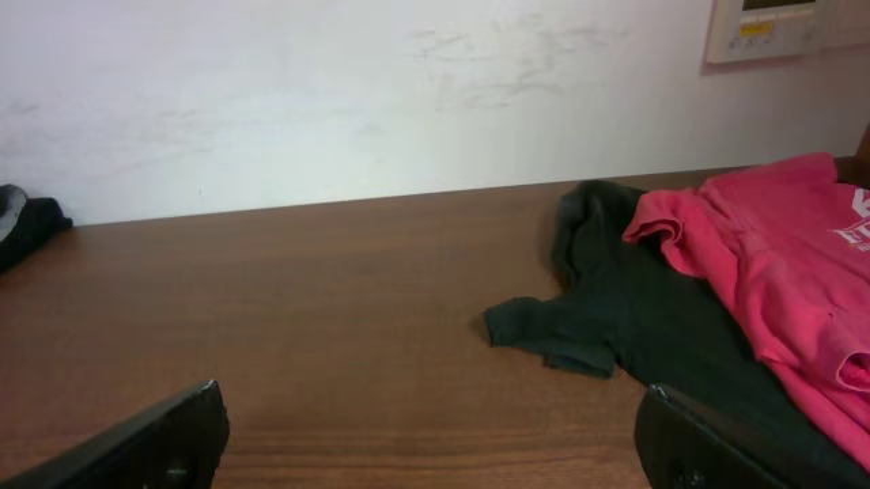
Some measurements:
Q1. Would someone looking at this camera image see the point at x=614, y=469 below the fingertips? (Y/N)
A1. Y.

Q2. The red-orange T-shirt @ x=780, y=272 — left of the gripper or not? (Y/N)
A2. N

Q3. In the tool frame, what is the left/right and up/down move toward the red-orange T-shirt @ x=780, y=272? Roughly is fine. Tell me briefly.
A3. You'd move 28 cm to the right and 10 cm down.

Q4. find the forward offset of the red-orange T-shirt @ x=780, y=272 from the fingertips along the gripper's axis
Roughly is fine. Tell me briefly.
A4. About 24 cm, forward only.

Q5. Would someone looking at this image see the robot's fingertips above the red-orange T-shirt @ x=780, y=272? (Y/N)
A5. N.

